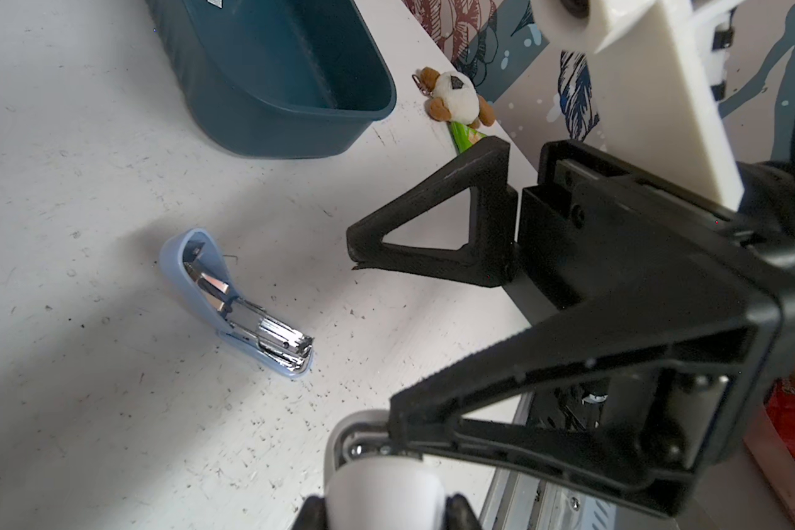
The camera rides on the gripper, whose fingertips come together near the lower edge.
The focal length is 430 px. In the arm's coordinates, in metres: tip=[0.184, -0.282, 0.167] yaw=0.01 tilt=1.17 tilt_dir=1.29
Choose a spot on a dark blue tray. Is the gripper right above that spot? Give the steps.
Dark blue tray: at (282, 75)
Spot straight below the gripper: (379, 518)
Offset right in the picture ≈ -0.008 m
Offset up in the picture ≈ 0.342 m
Picture right, in the arm's axes = (cos(yaw), sin(yaw)) = (cos(0.01), sin(0.01)) = (1.000, 0.010)
Picture up, in the arm's axes = (-sin(yaw), cos(yaw)) = (-0.010, 1.000)
Move = offset right × picture right + offset up × picture up = -0.008 × (1.000, 0.010) + 0.342 × (-0.010, 1.000) = (-0.011, 0.342) m
Target = tip + move = (0.184, -0.282) + (-0.011, 0.342) = (0.173, 0.060) m
Distance to move = √((-0.011)² + 0.342²) = 0.342 m
Lined up (within 0.02 m)? 0.342 ≥ 0.02, so no
